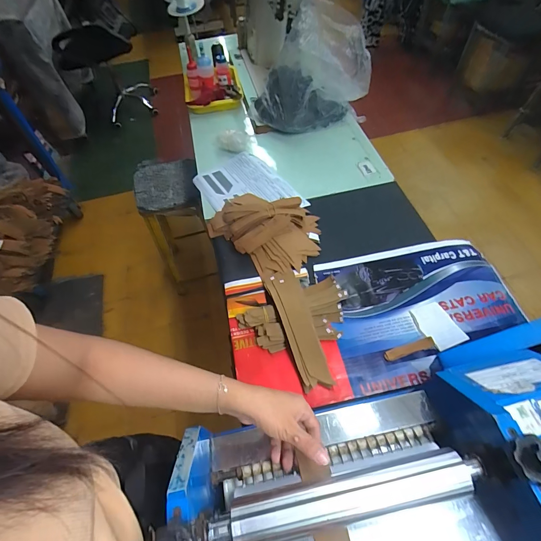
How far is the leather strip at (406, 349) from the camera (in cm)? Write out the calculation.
Edge pixels: (383, 357), (433, 342)
Physical size ~ 9.9 cm
Apparent size = sqrt((433 - 383)**2 + (357 - 342)**2) = 52 px
Focal length ~ 320 px
Depth = focal length * physical size / apparent size = 320 * 9.9 / 52 = 60.9 cm
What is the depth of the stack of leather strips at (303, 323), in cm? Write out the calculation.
Edge pixels: (279, 272), (323, 386)
Physical size ~ 24.5 cm
Apparent size = sqrt((323 - 279)**2 + (386 - 272)**2) = 122 px
Depth = focal length * physical size / apparent size = 320 * 24.5 / 122 = 64.3 cm
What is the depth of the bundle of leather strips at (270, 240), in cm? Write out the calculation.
Edge pixels: (208, 232), (320, 232)
Physical size ~ 26.6 cm
Apparent size = 320 - 208 = 112 px
Depth = focal length * physical size / apparent size = 320 * 26.6 / 112 = 76.0 cm
